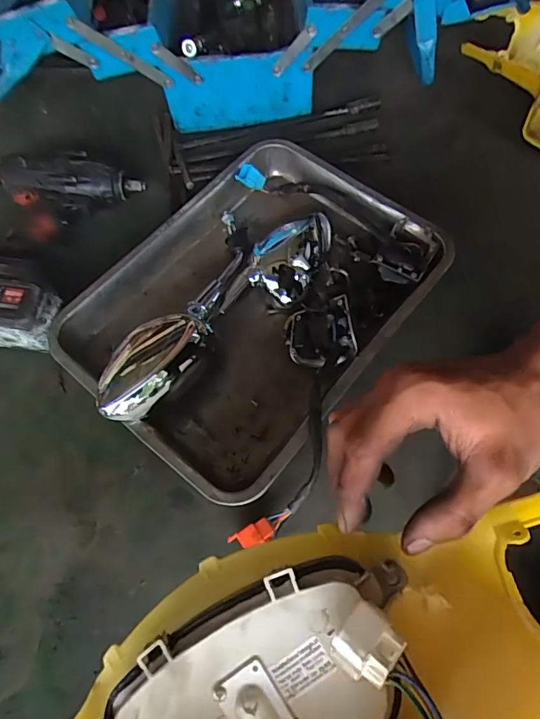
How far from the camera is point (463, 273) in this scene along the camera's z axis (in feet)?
1.940

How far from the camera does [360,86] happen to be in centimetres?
70.7

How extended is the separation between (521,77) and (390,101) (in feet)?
0.558

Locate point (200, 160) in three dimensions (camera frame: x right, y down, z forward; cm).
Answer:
(-9.7, -27.7, 65.2)

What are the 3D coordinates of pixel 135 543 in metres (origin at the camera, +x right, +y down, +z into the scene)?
(-0.131, 0.179, 0.458)

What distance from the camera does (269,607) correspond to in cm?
24.2

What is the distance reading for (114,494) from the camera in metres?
0.477

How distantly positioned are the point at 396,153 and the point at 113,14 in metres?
0.418

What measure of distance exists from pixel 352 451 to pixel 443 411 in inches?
1.98

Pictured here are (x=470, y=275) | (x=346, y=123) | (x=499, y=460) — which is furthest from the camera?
(x=346, y=123)

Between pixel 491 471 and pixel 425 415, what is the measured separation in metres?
0.040

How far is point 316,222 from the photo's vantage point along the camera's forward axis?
58.5cm

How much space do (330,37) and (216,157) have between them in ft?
0.666

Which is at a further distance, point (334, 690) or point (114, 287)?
point (114, 287)

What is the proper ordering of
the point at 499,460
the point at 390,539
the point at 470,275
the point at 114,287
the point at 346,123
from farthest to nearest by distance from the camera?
the point at 346,123 → the point at 470,275 → the point at 114,287 → the point at 390,539 → the point at 499,460

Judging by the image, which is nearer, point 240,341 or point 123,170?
point 240,341

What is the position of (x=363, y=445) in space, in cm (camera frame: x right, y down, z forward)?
(4.8, 4.4, 24.0)

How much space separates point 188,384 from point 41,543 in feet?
0.689

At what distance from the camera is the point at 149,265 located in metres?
0.558

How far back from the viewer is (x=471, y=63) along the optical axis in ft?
2.385

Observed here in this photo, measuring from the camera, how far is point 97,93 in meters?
0.719

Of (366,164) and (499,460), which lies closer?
(499,460)

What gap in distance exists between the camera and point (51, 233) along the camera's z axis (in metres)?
0.580
